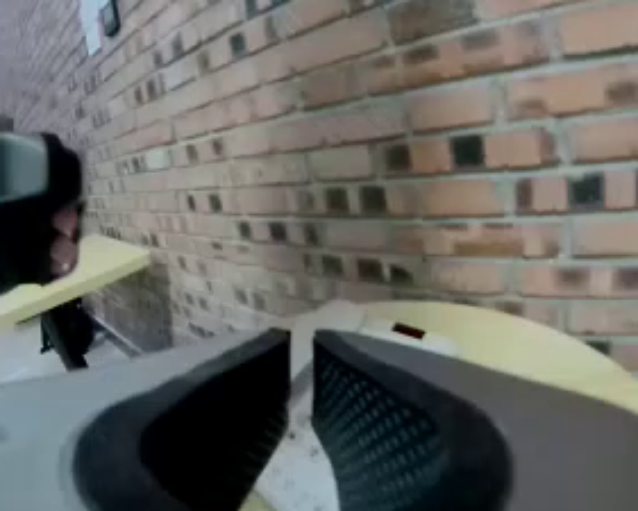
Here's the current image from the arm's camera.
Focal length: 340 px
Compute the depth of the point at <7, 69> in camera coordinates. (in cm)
Approximately 168.1 cm.
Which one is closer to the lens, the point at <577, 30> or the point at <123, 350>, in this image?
The point at <577, 30> is closer to the camera.
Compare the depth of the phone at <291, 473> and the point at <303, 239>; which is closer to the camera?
Going with the phone at <291, 473>.
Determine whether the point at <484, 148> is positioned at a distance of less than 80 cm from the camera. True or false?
True
